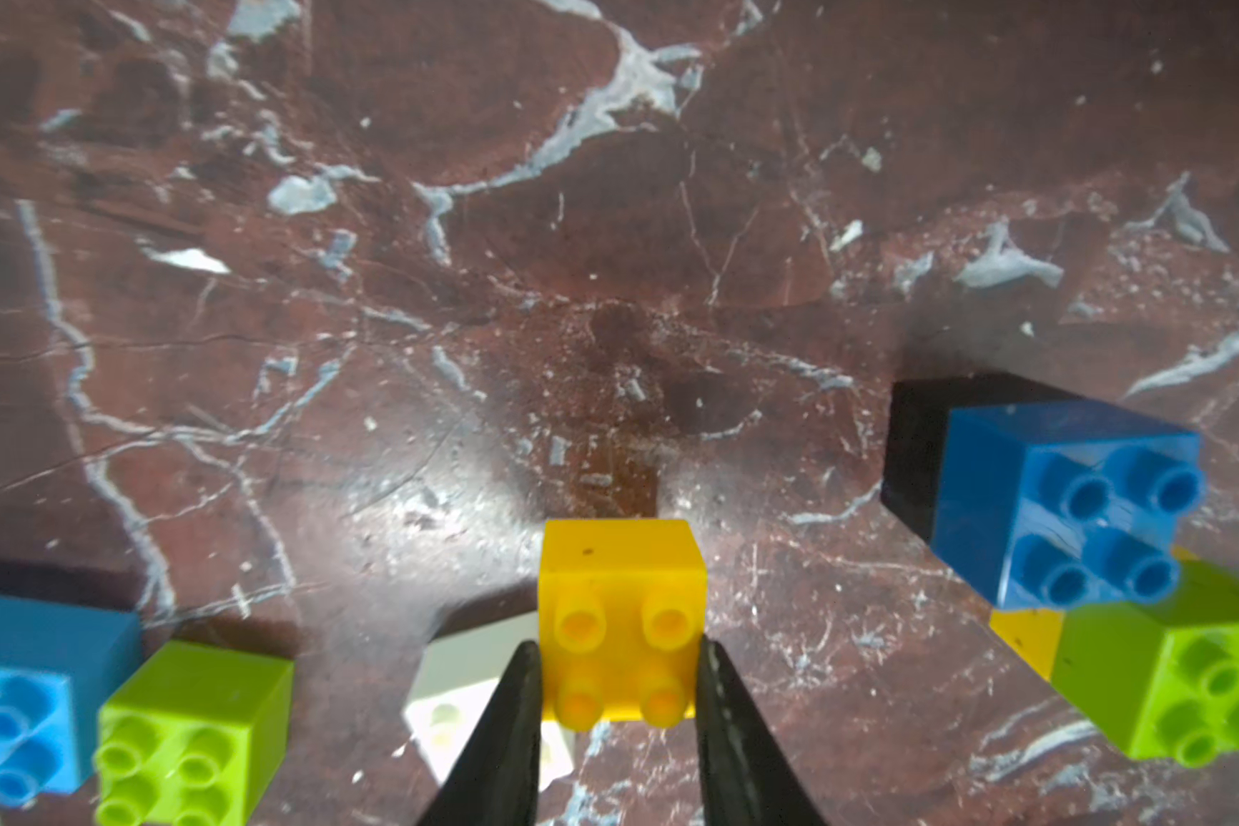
Taking depth into account, the small blue brick located at (1068, 484) and the orange-yellow brick located at (625, 580) are 3in apart.
The z-distance from the camera to the orange-yellow brick located at (625, 580) is 4in.
The range from the camera to the lime green brick located at (196, 720) is 4in.
